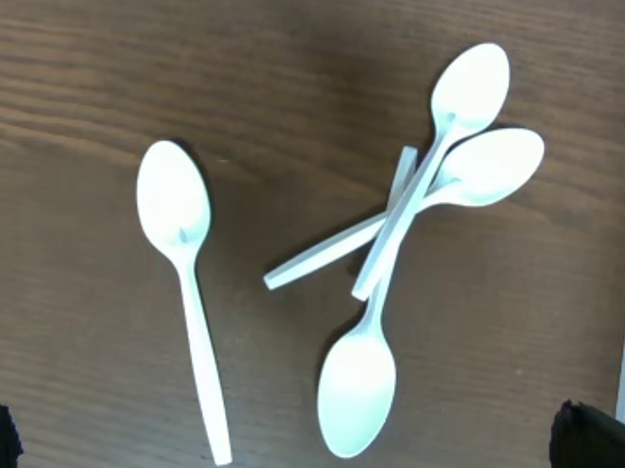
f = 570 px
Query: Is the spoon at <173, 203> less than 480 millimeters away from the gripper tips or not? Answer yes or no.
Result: Yes
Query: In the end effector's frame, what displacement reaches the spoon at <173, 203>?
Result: 54 millimeters to the left, 47 millimeters down and 208 millimeters forward
